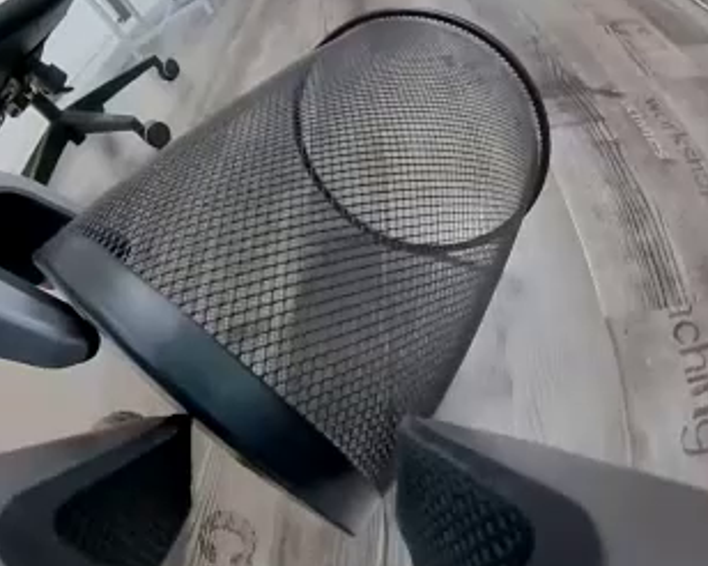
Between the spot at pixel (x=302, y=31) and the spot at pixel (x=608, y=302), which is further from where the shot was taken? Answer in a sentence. The spot at pixel (x=302, y=31) sits farther back.
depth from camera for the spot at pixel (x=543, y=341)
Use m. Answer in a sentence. That's 0.297 m.
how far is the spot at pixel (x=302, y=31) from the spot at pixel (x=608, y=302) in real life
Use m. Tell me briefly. Roughly 0.836 m.
